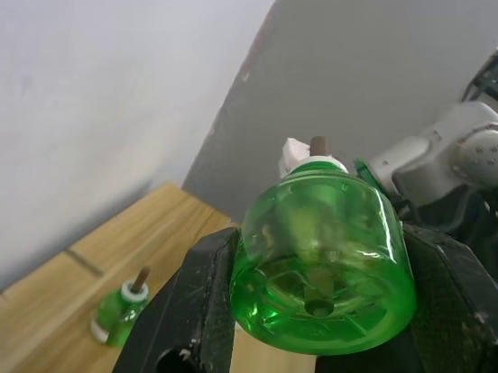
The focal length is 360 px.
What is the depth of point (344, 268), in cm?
7.4
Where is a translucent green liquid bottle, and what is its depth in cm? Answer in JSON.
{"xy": [321, 286], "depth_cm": 7.9}
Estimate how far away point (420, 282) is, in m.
0.082
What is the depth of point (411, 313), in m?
0.082
